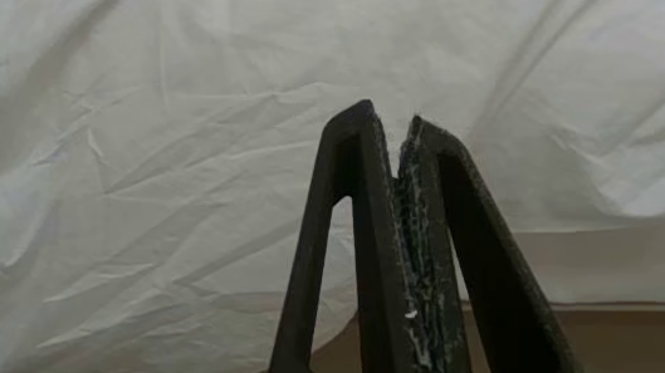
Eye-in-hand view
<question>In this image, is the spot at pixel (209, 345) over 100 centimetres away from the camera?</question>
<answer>No.</answer>
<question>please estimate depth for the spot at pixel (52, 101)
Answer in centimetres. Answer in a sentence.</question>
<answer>Looking through the camera, the spot at pixel (52, 101) is about 47.9 centimetres away.</answer>
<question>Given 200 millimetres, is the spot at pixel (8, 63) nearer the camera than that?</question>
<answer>No.</answer>
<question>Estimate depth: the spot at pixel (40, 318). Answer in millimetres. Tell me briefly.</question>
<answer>The depth of the spot at pixel (40, 318) is 518 millimetres.</answer>
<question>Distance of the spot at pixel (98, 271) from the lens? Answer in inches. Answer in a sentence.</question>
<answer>The spot at pixel (98, 271) is at a depth of 19.7 inches.</answer>
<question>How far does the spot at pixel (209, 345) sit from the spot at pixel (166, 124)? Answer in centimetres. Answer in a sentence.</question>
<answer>The spot at pixel (166, 124) and the spot at pixel (209, 345) sit about 15.5 centimetres from each other.</answer>
